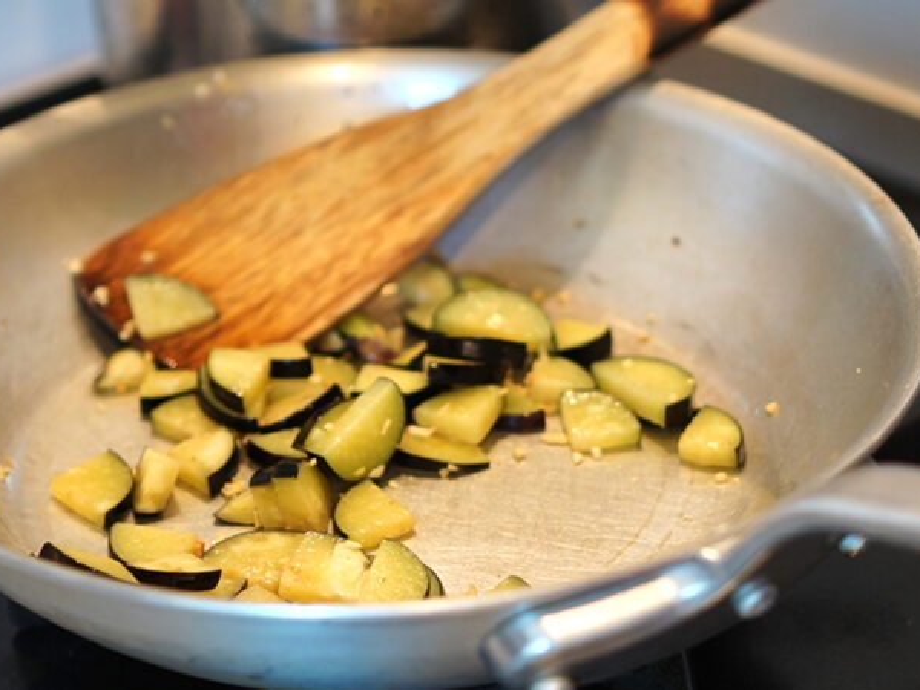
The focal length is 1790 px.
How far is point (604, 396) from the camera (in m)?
0.480
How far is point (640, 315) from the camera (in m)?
0.523
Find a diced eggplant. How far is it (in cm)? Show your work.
Position in the image: (494, 318)
Edge pixels: (436, 310), (549, 325)
Apparent size = √((549 − 436)² + (325 − 310)²) = 114 px
Real size ≈ 3.2 cm
Depth = focal length × real size ÷ apparent size = 1790 × 3.2 ÷ 114 = 50.2 cm
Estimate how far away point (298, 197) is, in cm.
51.3
